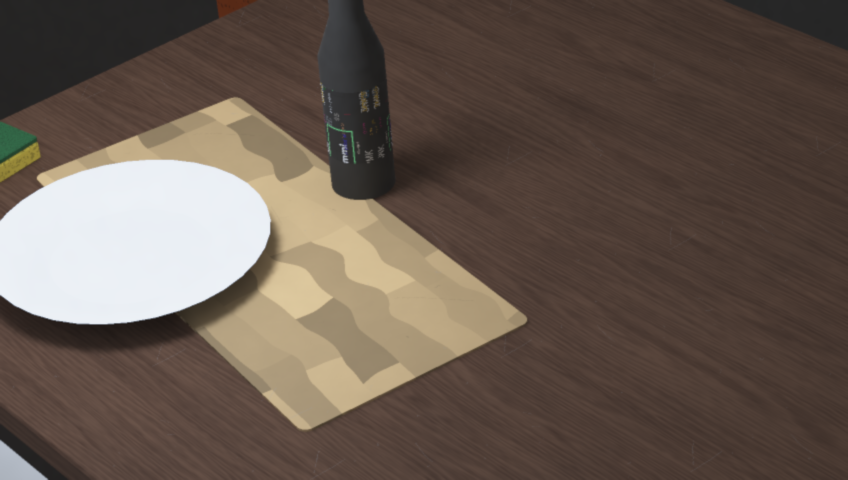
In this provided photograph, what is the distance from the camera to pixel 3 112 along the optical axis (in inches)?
145.60

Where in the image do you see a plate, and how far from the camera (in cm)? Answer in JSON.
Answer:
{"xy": [130, 241], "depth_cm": 180.2}

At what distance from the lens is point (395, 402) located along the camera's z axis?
1.600 m

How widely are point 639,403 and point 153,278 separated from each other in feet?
1.489

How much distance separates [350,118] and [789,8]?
220.1 cm

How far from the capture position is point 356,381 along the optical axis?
1.622m

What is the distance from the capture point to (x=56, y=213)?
183.3 cm

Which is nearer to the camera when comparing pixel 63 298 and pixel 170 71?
pixel 63 298

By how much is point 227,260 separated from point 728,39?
23.89 inches

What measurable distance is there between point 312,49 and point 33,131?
304 mm

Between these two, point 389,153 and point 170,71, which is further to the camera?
point 170,71

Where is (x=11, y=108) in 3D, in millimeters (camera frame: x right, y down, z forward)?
(-767, -245, 3708)

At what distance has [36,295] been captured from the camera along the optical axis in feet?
5.667

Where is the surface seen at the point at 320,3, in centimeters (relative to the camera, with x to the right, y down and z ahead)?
(-11.2, -25.7, 216.6)

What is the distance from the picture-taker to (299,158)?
6.254 ft

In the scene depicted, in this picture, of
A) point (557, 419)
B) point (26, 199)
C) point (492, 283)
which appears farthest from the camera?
point (26, 199)

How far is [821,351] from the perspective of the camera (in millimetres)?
1618

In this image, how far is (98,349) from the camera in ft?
5.524
